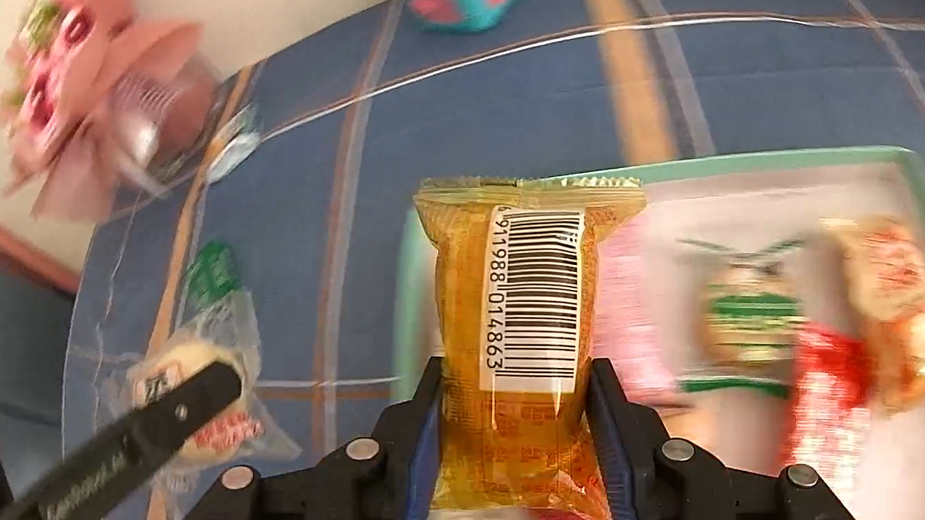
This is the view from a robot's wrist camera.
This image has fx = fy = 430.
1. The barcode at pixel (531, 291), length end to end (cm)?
4.8 cm
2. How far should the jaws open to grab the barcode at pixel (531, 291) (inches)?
0.9 in
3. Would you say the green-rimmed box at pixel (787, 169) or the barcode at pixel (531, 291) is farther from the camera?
The green-rimmed box
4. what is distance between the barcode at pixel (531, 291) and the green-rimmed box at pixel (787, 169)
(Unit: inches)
6.7 in
